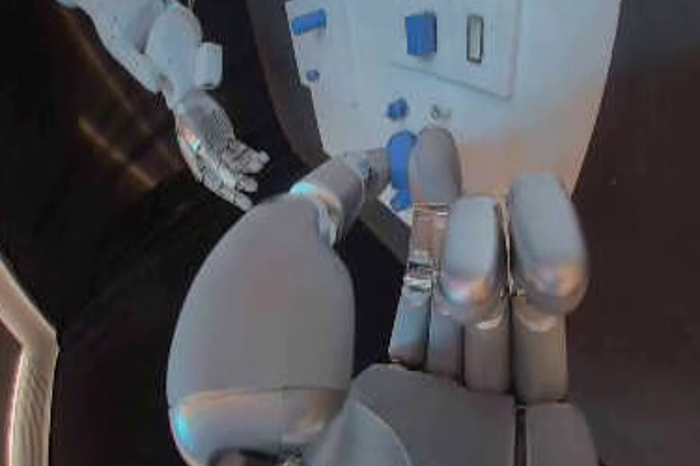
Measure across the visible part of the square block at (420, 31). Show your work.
True span ≈ 2.4 cm
Edge pixels: (420, 13), (420, 56)
Apparent span = 56 - 13 = 43 px
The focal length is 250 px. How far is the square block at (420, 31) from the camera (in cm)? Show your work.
Depth = focal length * true span / apparent span = 250 * 2.4 / 43 = 14.0 cm
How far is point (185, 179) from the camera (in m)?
1.004
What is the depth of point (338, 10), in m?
0.220
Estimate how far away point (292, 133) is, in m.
0.560
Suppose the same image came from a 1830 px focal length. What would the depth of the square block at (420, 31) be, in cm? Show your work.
Depth = focal length * true span / apparent span = 1830 * 2.4 / 43 = 102.1 cm
